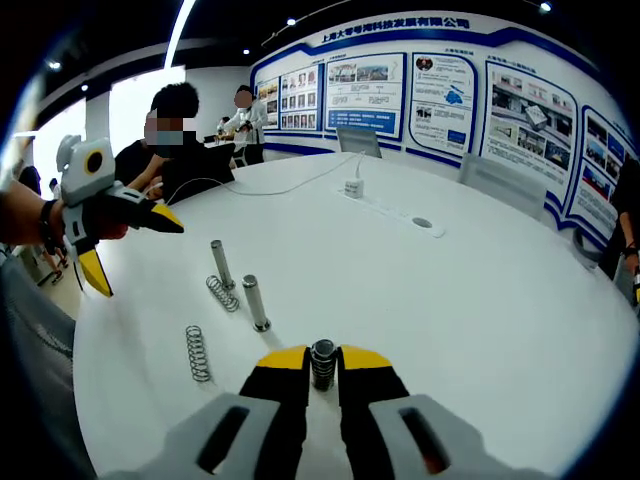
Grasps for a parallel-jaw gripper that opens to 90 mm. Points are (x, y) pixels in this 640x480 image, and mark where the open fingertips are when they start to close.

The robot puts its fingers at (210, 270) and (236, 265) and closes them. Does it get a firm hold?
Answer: Yes

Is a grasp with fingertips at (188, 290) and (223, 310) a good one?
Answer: No

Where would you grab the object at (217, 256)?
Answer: [[207, 265], [239, 269]]

